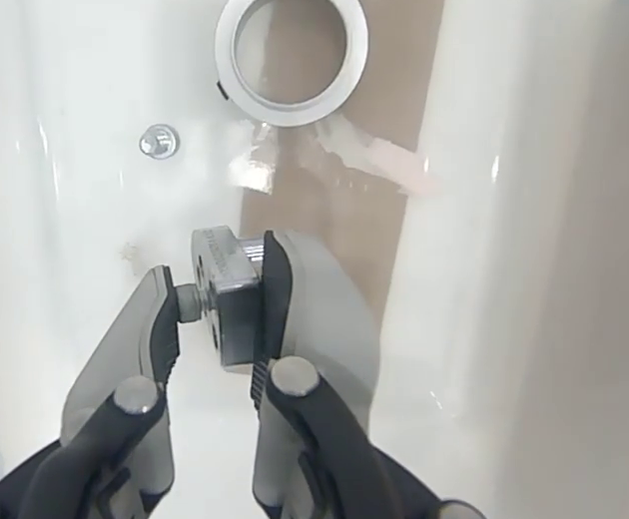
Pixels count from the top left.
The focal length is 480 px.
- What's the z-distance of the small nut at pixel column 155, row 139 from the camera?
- 17.2 centimeters.
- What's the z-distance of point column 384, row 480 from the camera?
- 7.6 centimeters.
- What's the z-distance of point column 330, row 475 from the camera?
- 7.4 centimeters.
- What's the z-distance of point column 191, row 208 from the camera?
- 18.1 centimeters.
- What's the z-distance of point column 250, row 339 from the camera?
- 12.1 centimeters.
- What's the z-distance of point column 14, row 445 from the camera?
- 19.6 centimeters.
